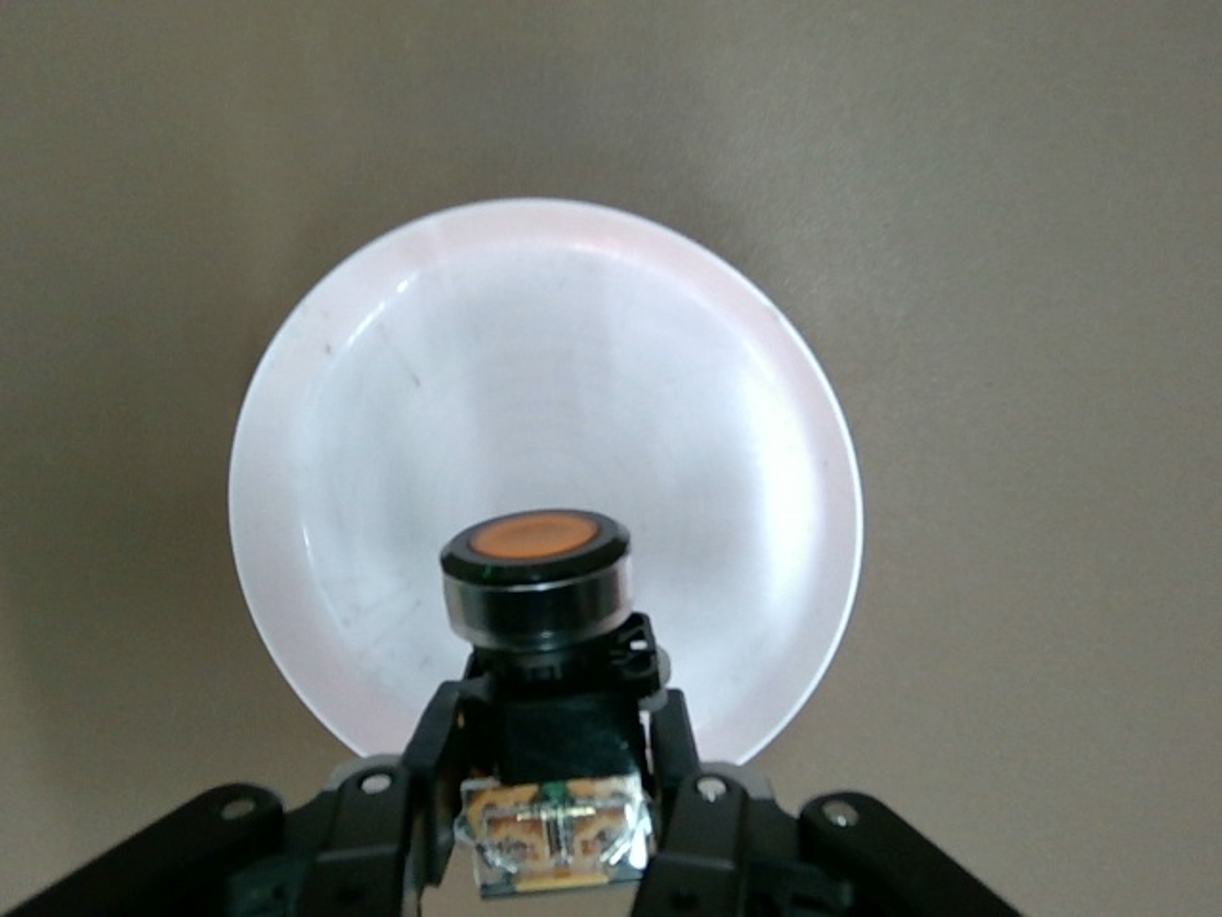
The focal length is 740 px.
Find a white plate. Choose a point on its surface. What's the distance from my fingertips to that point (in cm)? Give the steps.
Where the fingertips would meet: at (567, 730), depth ~ 16.4 cm
White plate: at (510, 354), depth ~ 21.9 cm
Forward = object depth - fingertip depth = 21.9 - 16.4 = 5.5 cm
Right of the fingertips ~ -2.0 cm
Down from the fingertips ~ -9.1 cm
Distance = sqrt(forward**2 + right**2 + down**2) = sqrt(5.5**2 + (-2.0)**2 + (-9.1)**2) = 10.8 cm
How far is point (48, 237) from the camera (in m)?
0.229
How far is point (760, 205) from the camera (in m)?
0.210
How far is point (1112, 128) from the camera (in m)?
0.198
